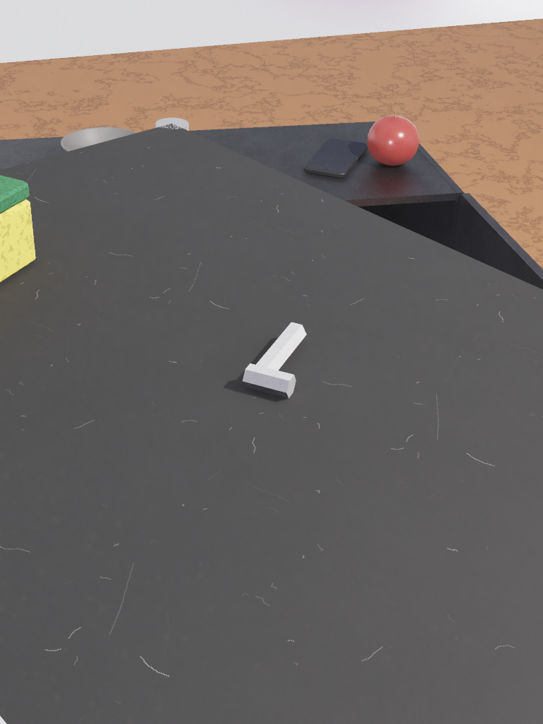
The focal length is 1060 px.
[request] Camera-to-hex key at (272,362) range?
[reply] 33.2 centimeters
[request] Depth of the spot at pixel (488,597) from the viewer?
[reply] 25.8 centimeters
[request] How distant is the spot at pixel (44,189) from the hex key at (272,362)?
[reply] 17.3 centimeters
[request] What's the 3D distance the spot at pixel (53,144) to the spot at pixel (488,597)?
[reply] 158.6 centimeters
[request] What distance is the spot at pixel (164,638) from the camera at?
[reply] 24.4 centimeters
